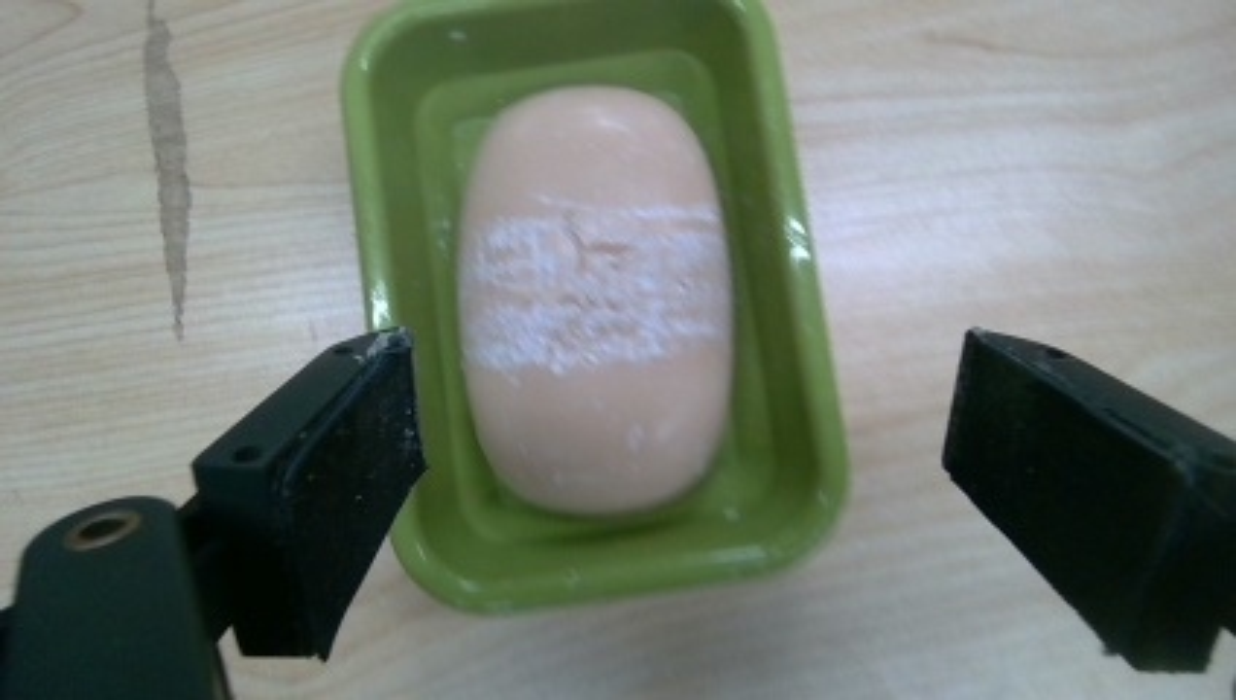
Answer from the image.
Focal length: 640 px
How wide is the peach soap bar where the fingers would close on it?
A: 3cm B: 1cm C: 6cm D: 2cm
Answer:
C
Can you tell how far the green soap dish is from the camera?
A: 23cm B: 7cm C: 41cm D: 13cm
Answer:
D
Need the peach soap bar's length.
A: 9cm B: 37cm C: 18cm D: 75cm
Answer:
A
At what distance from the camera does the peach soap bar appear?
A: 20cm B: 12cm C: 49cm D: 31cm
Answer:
B
